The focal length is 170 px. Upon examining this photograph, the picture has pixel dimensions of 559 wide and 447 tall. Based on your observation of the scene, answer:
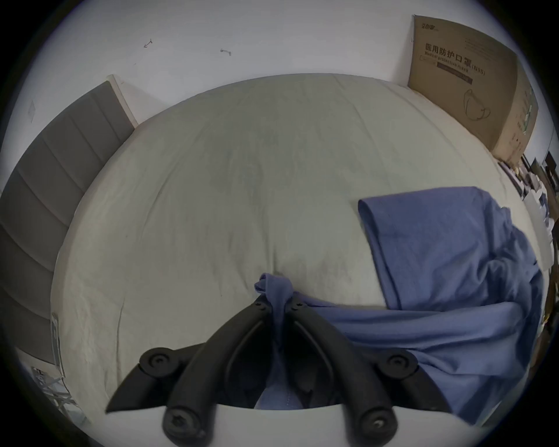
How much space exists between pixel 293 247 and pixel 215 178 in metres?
0.121

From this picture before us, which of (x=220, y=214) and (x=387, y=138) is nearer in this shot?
(x=220, y=214)

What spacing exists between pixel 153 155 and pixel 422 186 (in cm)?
44.0

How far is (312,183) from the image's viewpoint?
15.3 centimetres

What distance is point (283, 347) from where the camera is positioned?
0.256 feet

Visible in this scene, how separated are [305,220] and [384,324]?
3.86 inches

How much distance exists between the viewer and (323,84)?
0.369m

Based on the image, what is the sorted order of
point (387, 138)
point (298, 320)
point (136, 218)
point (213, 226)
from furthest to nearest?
point (387, 138)
point (136, 218)
point (213, 226)
point (298, 320)

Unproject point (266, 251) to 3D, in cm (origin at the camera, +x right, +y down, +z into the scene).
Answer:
(-1.0, 2.0, 12.4)

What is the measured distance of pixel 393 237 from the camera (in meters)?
0.114

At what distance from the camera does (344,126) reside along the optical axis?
209mm

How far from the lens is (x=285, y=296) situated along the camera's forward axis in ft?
0.309

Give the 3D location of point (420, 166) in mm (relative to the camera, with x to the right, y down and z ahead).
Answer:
(182, -75, 155)

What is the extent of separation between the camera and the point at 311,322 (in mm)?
68

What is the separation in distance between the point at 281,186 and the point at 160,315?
16.1 centimetres

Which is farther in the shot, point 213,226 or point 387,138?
point 387,138

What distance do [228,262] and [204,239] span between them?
34 mm

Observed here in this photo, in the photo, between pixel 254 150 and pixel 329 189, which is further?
pixel 254 150

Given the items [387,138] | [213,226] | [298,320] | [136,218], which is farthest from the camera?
[387,138]

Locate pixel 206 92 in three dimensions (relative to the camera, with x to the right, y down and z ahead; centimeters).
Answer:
(-31.5, -56.7, 51.8)

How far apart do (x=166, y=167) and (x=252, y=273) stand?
22.1 cm

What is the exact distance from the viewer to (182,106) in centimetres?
46.0

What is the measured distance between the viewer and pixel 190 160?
20.6cm
